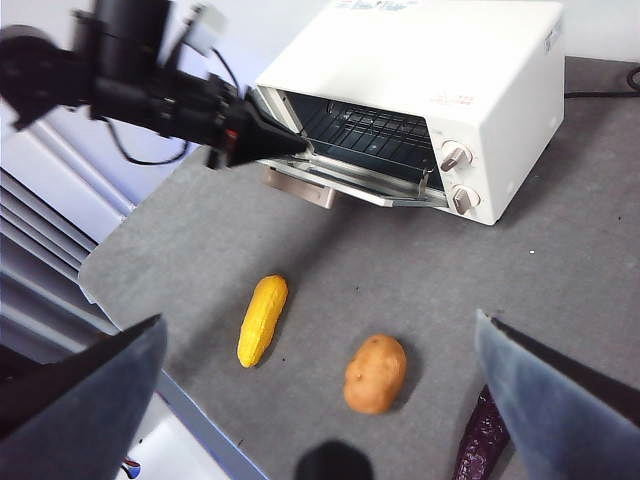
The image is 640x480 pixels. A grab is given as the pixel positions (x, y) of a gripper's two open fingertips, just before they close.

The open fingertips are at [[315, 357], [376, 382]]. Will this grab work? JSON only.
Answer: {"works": false, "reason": "finger_hits_object"}

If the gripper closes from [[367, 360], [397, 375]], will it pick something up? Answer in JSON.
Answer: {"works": false, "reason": "too_narrow"}

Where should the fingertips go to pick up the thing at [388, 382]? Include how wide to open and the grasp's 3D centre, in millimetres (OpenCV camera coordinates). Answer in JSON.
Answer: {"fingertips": [[347, 362], [410, 393]], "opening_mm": 84, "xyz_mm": [57, 160, 520]}

